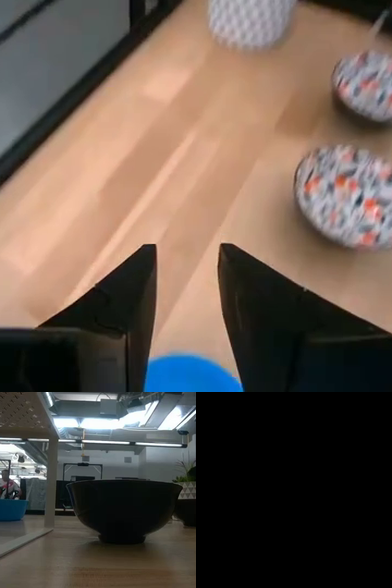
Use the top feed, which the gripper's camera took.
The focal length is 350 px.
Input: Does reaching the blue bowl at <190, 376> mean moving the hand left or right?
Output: I'm going with right.
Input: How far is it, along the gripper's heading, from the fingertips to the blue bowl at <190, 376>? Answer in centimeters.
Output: 13.3cm forward.
